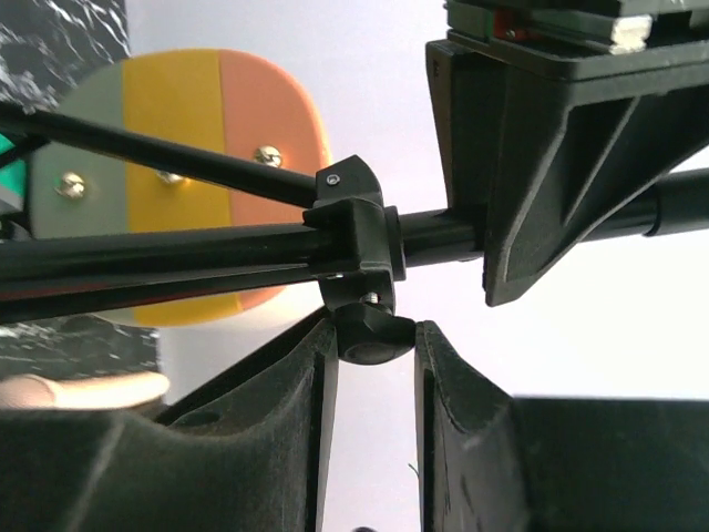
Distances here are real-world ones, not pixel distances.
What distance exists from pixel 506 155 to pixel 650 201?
6.6cm

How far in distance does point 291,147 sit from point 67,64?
0.928 feet

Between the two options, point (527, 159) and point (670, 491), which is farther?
point (527, 159)

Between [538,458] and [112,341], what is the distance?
0.543 m

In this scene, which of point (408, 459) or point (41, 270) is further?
point (408, 459)

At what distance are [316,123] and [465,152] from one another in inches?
9.98

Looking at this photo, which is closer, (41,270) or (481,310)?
(41,270)

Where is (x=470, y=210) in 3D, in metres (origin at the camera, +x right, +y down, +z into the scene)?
(0.040, -0.019, 0.163)

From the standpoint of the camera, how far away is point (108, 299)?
126 mm

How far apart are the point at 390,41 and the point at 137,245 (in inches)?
24.05

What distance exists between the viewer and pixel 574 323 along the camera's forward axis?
1.960 ft

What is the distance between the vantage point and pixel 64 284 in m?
0.116

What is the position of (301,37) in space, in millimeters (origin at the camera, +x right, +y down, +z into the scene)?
(-69, -306, 653)

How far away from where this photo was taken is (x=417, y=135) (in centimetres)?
63.3

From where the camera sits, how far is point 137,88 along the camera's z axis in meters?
0.405

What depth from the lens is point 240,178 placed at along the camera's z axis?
0.178m

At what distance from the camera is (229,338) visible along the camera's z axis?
24.39 inches

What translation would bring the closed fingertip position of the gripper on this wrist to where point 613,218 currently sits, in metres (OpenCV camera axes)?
(0.082, -0.035, 0.007)

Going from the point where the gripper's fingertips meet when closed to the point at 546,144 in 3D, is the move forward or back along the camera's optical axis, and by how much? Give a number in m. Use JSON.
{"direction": "back", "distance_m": 0.038}

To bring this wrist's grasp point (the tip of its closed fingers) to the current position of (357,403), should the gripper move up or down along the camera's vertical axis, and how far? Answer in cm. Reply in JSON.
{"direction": "down", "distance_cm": 15.4}

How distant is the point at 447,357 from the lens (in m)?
0.105

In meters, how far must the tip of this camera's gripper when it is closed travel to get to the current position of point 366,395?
0.478

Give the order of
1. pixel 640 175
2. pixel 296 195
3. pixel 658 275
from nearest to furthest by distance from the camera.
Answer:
1. pixel 640 175
2. pixel 296 195
3. pixel 658 275

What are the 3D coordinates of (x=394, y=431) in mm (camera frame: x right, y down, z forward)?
(52, 208, 598)

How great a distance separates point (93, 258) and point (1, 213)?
1.116ft

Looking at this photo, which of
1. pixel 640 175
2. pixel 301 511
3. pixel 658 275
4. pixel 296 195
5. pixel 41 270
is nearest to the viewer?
pixel 301 511

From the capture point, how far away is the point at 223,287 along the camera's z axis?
13.5 cm
